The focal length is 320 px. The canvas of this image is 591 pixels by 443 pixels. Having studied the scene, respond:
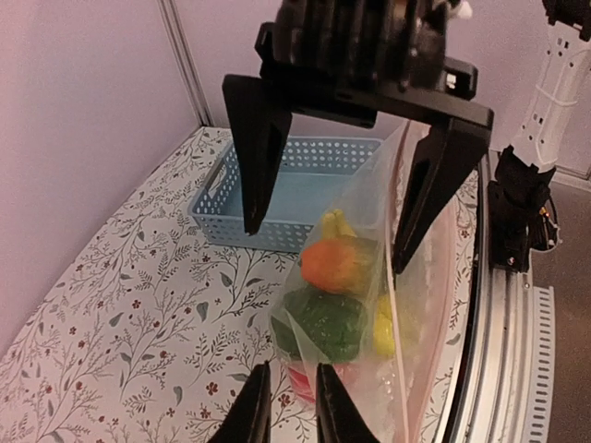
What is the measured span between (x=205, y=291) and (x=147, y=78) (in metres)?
0.530

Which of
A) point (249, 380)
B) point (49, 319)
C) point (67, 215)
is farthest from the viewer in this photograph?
point (67, 215)

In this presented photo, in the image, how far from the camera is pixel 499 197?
0.460 meters

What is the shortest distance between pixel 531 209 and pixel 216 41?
74.5cm

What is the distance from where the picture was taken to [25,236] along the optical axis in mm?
454

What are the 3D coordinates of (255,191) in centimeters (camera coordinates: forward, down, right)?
(14.5, -1.2, -1.7)

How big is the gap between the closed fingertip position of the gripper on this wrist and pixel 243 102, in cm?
11.0

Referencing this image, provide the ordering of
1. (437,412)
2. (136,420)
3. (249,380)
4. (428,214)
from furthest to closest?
(136,420)
(437,412)
(428,214)
(249,380)

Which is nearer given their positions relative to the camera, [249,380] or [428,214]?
[249,380]

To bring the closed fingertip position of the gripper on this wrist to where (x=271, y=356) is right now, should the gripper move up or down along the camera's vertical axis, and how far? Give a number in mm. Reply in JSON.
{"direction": "down", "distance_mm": 129}

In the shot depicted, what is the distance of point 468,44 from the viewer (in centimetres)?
47.0

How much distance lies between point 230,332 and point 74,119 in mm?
511

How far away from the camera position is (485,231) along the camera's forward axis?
0.460m

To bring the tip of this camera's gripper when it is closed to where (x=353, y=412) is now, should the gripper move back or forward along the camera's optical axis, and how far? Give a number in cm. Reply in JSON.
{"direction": "back", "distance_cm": 2.8}

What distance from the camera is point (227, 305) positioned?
0.445m

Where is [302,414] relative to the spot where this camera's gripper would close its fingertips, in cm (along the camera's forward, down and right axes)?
(23.1, 18.3, 1.1)

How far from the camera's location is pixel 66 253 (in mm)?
547

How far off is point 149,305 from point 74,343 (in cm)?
16.3

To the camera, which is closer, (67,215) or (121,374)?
(121,374)

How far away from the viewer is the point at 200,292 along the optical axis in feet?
1.525

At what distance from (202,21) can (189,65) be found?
13.2 cm

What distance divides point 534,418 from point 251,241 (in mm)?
479

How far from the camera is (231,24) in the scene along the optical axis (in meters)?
0.625

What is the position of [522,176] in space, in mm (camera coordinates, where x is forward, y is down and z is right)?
(355, -57, 318)

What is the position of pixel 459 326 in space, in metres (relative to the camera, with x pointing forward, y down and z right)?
(0.365, 0.146, 0.223)

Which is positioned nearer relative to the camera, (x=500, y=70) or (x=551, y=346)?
(x=551, y=346)

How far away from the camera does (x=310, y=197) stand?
0.567m
